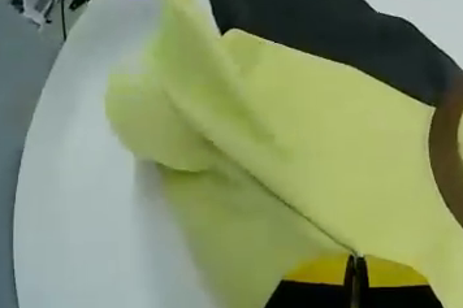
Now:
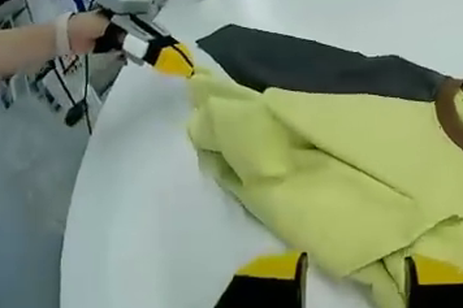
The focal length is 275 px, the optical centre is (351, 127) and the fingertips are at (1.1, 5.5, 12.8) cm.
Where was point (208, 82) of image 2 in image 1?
[178, 7]
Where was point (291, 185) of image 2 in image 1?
[203, 190]
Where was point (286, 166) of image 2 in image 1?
[202, 163]
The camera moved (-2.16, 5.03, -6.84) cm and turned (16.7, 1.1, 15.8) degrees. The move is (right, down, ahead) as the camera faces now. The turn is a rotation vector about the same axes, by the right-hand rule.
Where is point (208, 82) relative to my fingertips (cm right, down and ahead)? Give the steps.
In image 1: (178, 7)
Lens distortion: too large to triangulate
Depth ≈ 26.7 cm
Right of the camera ≈ -15.5 cm
Down from the camera ≈ -4.9 cm
From the fingertips = (right, down, depth) - fingertips = (-15.5, -4.9, 26.7) - (1.1, 5.5, 12.8) = (-16.6, -10.4, 13.9) cm
Between the fingers? no
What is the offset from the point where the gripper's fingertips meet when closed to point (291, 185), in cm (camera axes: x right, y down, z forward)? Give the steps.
In image 1: (203, 190)
Lens distortion: large, but it has little effect on this depth
Without the rotation = (203, 190) rotated by (-16.7, -1.1, -15.8) degrees = (212, 331)
Disparity in y = 331 - 185 = 146 px
Pixels from centre = 331 - 127 = 204 px
Depth = (focal length · move down - pixels from centre · move ahead) / disparity = (275 · 5.03 - 204 · (-6.84)) / 146 = (1383.25 - (-1395.36)) / 146 = 2778.61 / 146 = 19.0 cm
Right of the camera ≈ -4.2 cm
Down from the camera ≈ 4.2 cm
From the fingertips = (right, down, depth) - fingertips = (-4.2, 4.2, 19.0) - (1.1, 5.5, 12.8) = (-5.3, -1.3, 6.2) cm
Between the fingers? no
